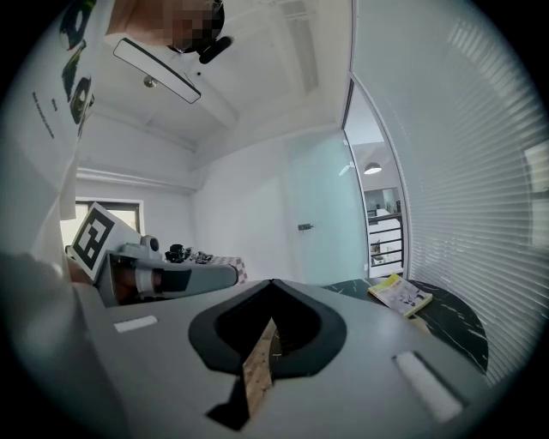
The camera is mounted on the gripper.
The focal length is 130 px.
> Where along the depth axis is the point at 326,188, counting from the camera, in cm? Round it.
166 cm
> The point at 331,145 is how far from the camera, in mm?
1621 mm
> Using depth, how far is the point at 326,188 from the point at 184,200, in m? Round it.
2.72 m
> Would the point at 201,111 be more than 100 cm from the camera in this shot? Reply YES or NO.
YES
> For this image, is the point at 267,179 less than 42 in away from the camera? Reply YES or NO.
NO
